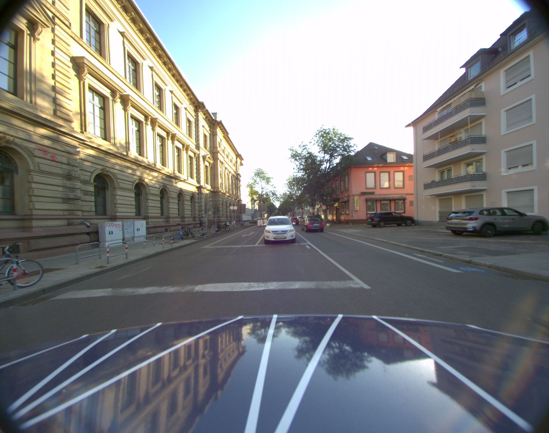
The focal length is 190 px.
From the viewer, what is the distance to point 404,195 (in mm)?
27117

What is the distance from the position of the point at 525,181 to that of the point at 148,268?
20.9 meters

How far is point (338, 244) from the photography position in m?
11.4

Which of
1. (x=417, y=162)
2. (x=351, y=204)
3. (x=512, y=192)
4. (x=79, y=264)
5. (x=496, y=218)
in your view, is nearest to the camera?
(x=79, y=264)

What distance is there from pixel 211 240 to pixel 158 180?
707 centimetres

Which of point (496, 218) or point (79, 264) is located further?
point (496, 218)

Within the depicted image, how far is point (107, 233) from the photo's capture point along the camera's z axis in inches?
421

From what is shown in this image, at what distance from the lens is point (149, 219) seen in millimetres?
15166

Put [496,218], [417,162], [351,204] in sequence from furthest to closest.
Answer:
[351,204] → [417,162] → [496,218]

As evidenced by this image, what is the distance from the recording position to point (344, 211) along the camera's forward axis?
97.4 ft

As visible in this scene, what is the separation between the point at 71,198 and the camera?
9.15 metres

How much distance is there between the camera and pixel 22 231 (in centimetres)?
759

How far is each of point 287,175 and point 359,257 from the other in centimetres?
4490

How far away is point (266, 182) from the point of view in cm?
4946

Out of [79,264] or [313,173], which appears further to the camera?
[313,173]

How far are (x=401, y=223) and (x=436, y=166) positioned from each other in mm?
6055

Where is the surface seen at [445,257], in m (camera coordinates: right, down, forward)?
(6.52, 1.50, 7.39)

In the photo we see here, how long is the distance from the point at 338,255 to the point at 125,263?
861 centimetres

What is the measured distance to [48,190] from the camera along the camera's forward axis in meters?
8.24

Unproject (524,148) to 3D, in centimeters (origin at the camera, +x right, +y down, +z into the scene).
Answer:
(1515, -429, 1171)

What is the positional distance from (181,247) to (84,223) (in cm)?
482

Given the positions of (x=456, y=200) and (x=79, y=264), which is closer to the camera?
(x=79, y=264)

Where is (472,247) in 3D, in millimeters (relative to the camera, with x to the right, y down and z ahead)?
(8847, 1304, 8674)
